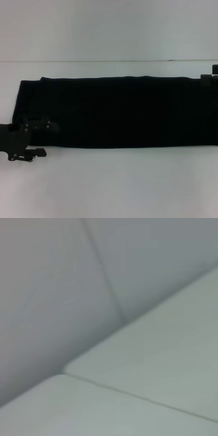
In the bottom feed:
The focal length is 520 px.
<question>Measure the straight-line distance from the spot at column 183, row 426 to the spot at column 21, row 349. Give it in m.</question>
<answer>0.419 m</answer>
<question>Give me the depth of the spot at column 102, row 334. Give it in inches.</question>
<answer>39.9 in</answer>
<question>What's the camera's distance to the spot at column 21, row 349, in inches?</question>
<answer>37.0 in</answer>
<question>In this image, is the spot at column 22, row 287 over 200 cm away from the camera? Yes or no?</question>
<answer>no</answer>
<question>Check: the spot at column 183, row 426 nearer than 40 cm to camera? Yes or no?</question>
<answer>no</answer>
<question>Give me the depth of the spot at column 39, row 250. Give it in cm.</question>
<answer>92.9 cm</answer>
